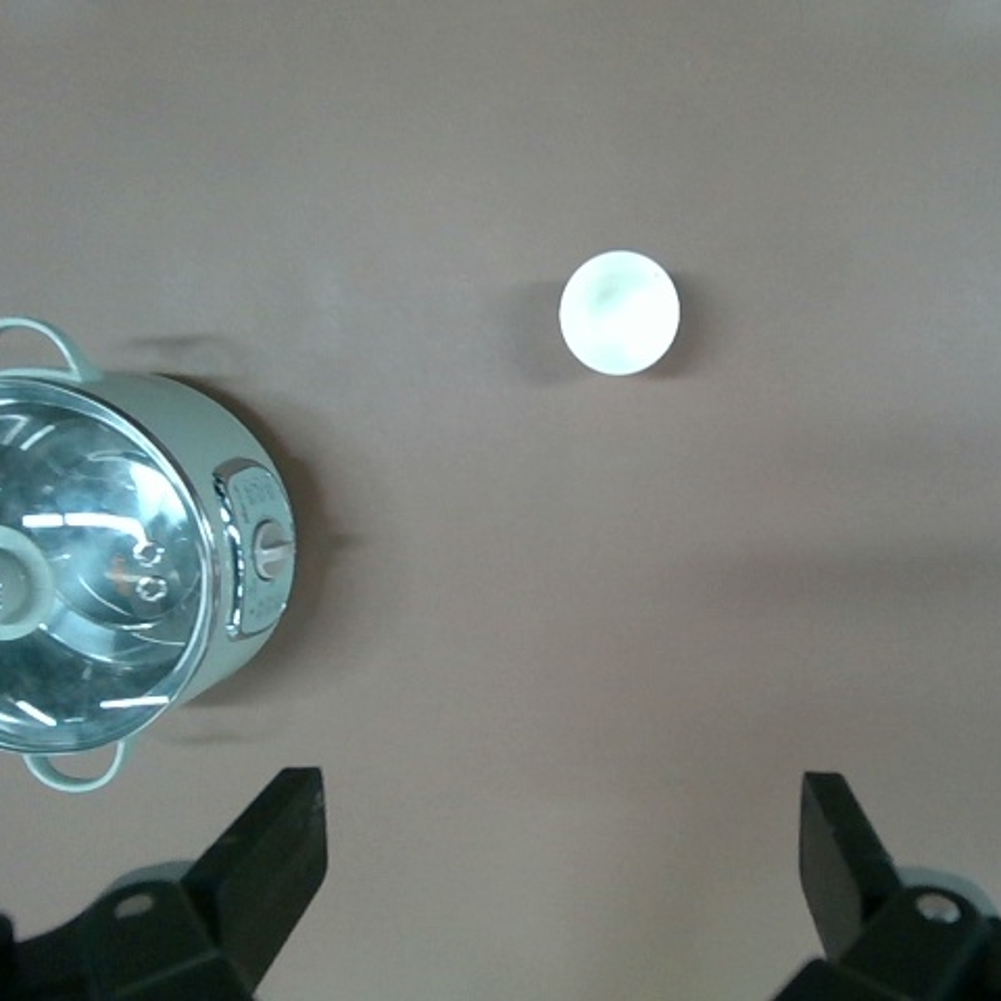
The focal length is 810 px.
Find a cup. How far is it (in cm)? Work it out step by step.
Position in the image: (620, 313)
Edges: (620, 251), (620, 376)
Span in pixels = 376 - 251 = 125 px
Actual span: about 8.1 cm
Depth = focal length * actual span / span in pixels = 810 * 8.1 / 125 = 52.5 cm
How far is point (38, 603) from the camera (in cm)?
47.7
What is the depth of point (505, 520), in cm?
62.5
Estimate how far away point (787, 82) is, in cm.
57.5
